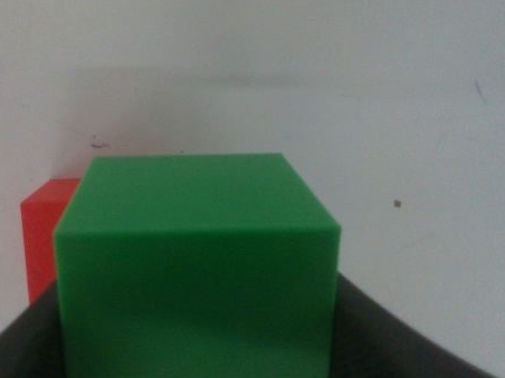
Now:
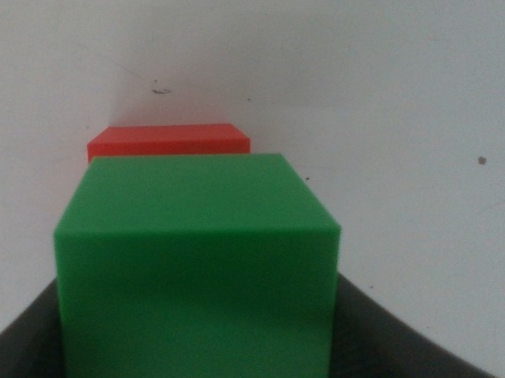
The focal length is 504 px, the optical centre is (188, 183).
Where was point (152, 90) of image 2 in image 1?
[91, 145]
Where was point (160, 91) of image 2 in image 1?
[98, 146]
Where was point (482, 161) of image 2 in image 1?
[397, 204]
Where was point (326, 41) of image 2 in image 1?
[250, 99]
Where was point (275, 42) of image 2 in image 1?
[203, 100]
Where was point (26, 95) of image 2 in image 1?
out of view
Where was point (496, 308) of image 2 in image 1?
hidden
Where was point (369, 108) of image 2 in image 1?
[292, 158]
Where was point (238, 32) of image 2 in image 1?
[169, 91]
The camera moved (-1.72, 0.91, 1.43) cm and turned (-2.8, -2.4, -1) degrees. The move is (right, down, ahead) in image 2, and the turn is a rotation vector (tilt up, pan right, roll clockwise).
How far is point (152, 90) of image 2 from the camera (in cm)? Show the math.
Match in image 1: (91, 145)
Lens distortion: small
Corrected for the turn = (91, 145) rotated by (2.8, 2.4, 1) degrees = (113, 119)
Disparity in x = 113 - 152 = -39 px
Pixels from centre = 113 - 188 = -75 px
Depth = (focal length * move right - pixels from centre * move ahead) / disparity = (504 * (-1.72) - (-75) * 1.43) / (-39) = (-866.88 - (-107.25)) / (-39) = -759.63 / (-39) = 19.5 cm
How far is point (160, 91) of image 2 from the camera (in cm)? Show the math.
Match in image 1: (98, 146)
Lens distortion: small
Corrected for the turn = (98, 146) rotated by (2.8, 2.4, 1) degrees = (120, 120)
Disparity in x = 120 - 160 = -40 px
Pixels from centre = 120 - 188 = -68 px
Depth = (focal length * move right - pixels from centre * move ahead) / disparity = (504 * (-1.72) - (-68) * 1.43) / (-40) = (-866.88 - (-97.24)) / (-40) = -769.64 / (-40) = 19.2 cm
